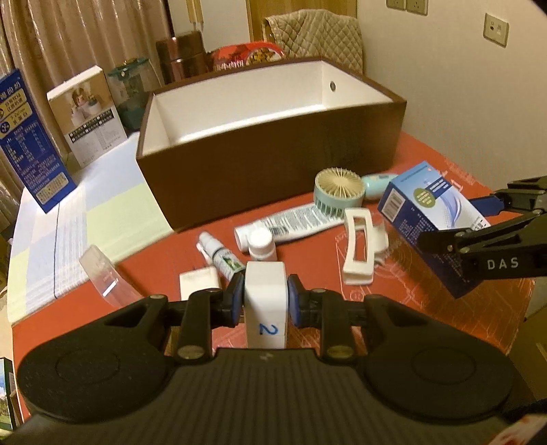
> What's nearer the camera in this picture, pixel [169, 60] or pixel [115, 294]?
pixel [115, 294]
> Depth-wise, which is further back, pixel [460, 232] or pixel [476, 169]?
pixel [476, 169]
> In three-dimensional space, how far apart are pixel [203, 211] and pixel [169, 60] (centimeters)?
38.8 cm
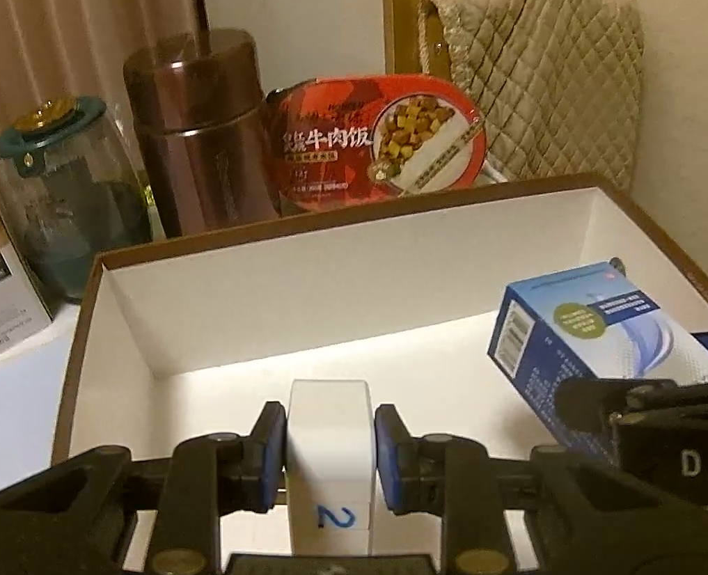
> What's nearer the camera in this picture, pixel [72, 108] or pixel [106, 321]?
pixel [106, 321]
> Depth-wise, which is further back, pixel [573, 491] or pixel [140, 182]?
pixel [140, 182]
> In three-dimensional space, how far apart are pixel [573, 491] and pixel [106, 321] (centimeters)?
27.1 cm
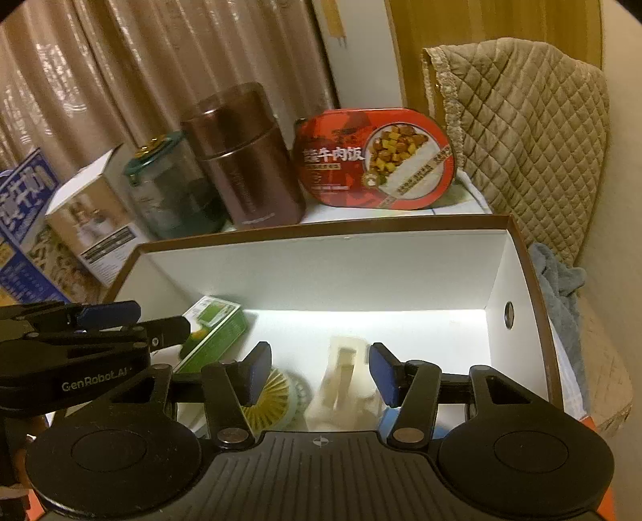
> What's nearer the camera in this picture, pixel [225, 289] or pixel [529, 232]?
pixel [225, 289]
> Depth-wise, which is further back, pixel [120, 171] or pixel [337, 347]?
pixel [120, 171]
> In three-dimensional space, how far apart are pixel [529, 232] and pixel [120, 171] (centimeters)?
73.5 cm
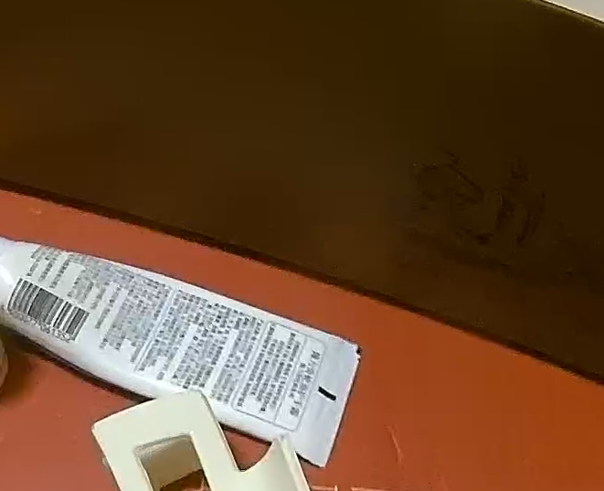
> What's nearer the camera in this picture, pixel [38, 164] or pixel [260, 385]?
pixel [260, 385]
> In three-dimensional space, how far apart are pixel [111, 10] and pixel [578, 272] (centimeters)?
15.4 cm
